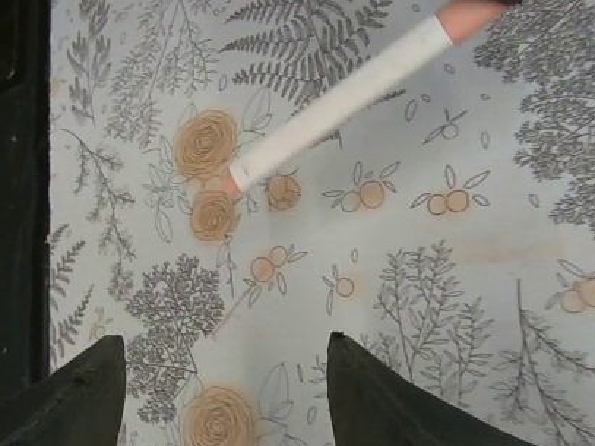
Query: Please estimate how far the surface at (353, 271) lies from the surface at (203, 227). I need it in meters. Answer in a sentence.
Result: The direct distance between the surface at (353, 271) and the surface at (203, 227) works out to 0.084 m.
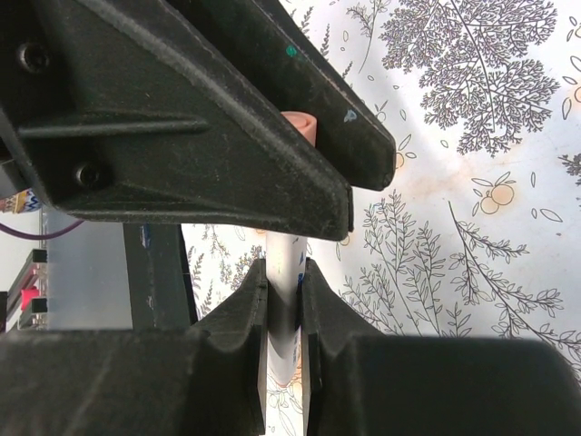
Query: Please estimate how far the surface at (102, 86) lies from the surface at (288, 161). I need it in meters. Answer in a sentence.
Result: The direct distance between the surface at (102, 86) and the surface at (288, 161) works out to 0.048 m.
